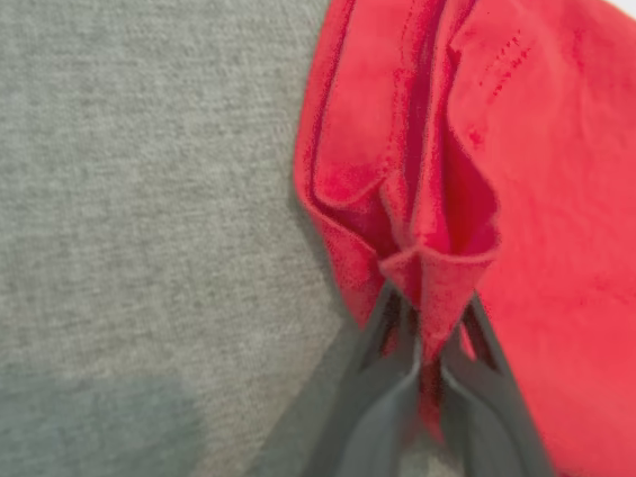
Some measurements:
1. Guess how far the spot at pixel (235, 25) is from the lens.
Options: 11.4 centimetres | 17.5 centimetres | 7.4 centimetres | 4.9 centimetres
11.4 centimetres
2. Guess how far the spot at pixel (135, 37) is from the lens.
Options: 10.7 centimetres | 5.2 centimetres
10.7 centimetres
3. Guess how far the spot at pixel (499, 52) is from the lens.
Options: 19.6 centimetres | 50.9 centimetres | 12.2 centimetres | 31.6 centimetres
12.2 centimetres
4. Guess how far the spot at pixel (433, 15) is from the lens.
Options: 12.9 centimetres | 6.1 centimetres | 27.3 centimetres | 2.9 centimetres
12.9 centimetres
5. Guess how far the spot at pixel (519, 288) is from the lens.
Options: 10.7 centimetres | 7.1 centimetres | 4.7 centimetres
10.7 centimetres
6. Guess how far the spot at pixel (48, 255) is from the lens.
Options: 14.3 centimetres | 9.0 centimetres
9.0 centimetres
